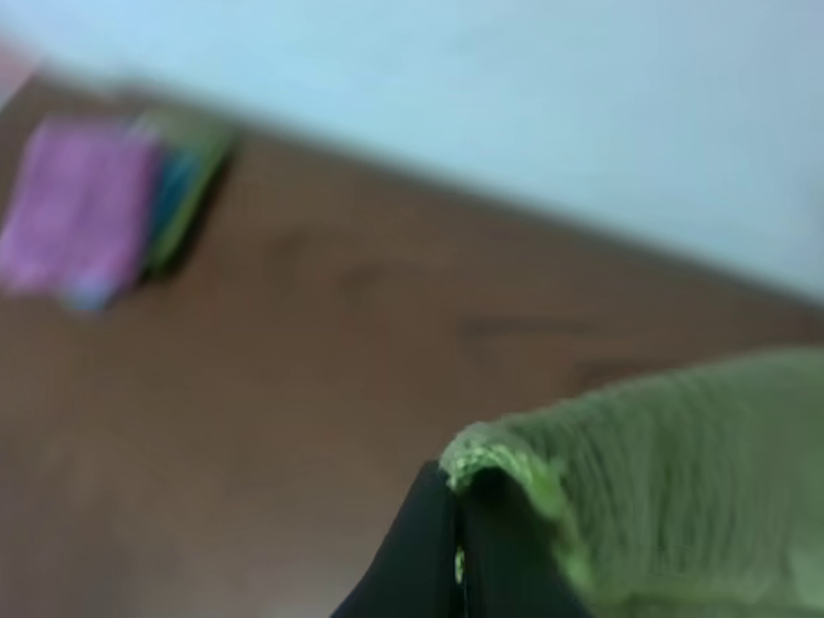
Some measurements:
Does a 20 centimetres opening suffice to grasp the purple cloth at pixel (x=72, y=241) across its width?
yes

